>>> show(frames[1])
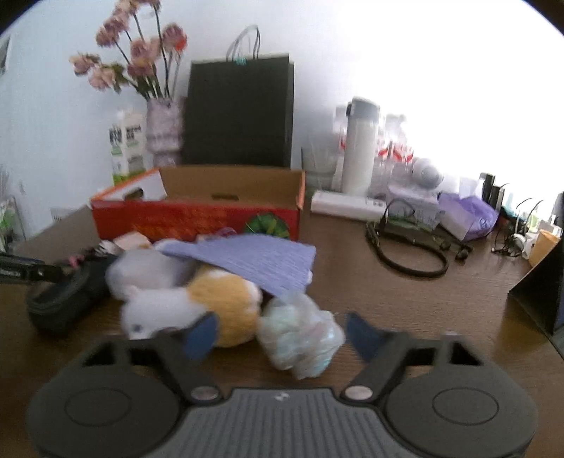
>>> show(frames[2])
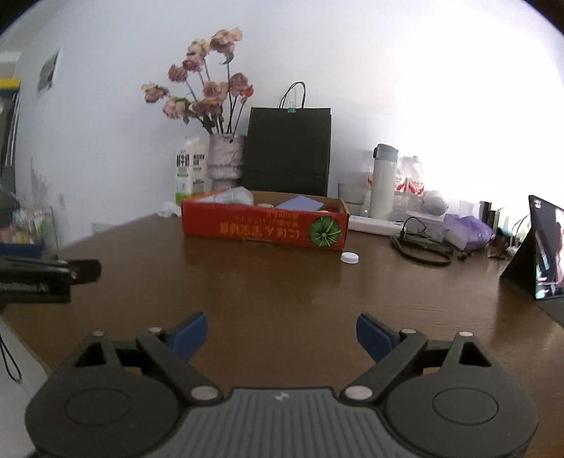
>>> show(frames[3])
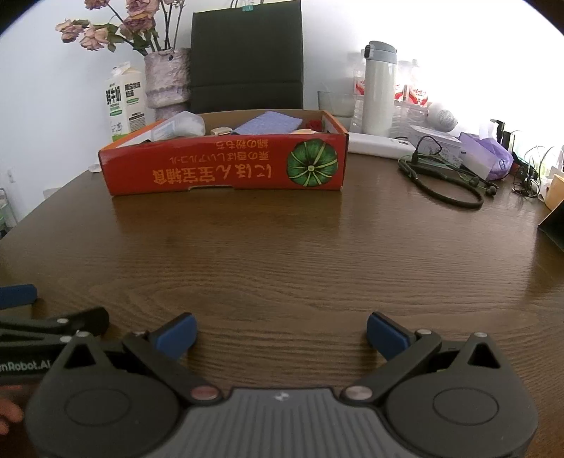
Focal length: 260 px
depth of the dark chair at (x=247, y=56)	0.432m.
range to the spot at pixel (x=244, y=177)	0.296m.
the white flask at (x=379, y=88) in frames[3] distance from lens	0.412m.
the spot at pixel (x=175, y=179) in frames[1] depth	0.527m.
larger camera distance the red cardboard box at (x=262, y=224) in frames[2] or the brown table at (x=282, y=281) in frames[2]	The red cardboard box.
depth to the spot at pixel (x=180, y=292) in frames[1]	0.193m.
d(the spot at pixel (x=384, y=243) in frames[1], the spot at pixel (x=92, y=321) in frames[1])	0.411m.
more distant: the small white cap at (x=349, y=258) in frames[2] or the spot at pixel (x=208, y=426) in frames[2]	The small white cap at (x=349, y=258) in frames[2].
